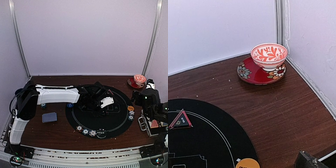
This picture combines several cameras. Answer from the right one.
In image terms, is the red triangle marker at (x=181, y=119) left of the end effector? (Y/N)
Y.
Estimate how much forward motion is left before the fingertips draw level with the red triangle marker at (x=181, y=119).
Close to 0.242 meters.
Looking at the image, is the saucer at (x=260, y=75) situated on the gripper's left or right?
It's right for the saucer at (x=260, y=75).
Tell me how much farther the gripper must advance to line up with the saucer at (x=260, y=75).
The saucer at (x=260, y=75) is 0.368 meters ahead.
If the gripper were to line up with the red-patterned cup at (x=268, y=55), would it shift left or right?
right
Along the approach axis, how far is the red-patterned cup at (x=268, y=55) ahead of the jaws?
Looks like 0.423 meters.
